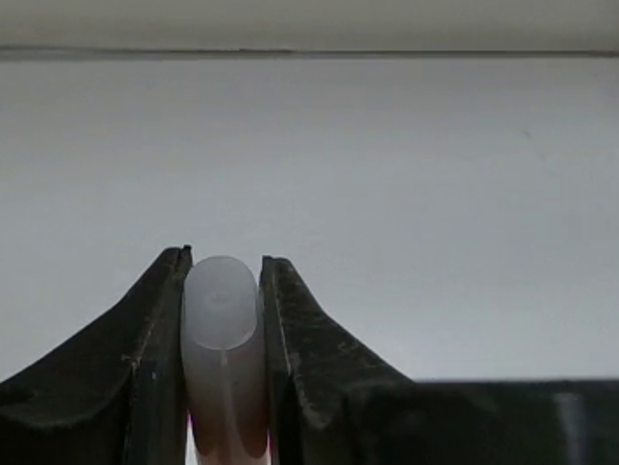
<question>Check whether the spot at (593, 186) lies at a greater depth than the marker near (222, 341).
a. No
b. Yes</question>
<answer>b.</answer>
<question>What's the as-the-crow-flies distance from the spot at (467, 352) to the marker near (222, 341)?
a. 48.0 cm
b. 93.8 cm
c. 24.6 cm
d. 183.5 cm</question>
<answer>a.</answer>
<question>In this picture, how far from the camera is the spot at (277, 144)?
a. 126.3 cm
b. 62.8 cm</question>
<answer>b.</answer>
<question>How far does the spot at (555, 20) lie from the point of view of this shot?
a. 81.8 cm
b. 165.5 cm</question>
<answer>a.</answer>
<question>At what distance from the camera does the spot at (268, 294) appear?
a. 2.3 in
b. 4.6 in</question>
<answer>b.</answer>
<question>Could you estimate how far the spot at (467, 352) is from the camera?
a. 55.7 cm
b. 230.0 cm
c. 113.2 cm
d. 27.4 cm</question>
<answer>a.</answer>
